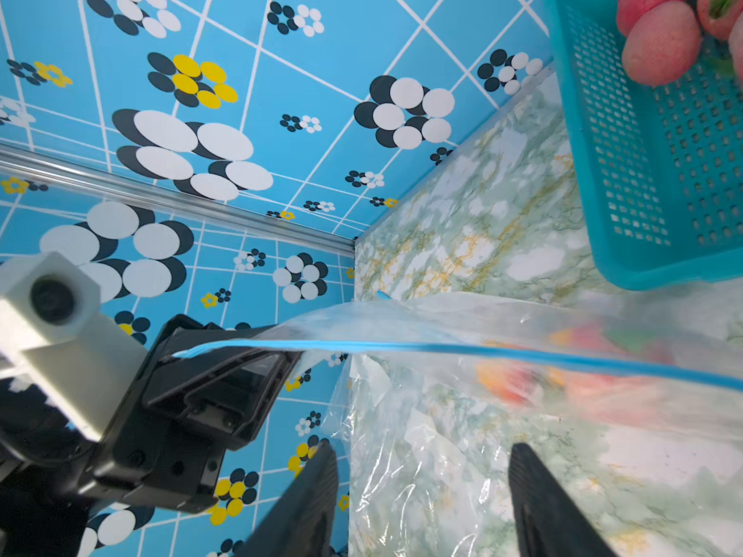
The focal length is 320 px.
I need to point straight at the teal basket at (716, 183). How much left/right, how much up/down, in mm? Go 267 mm to the right and 32 mm up.
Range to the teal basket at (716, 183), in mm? I'd estimate 286 mm.
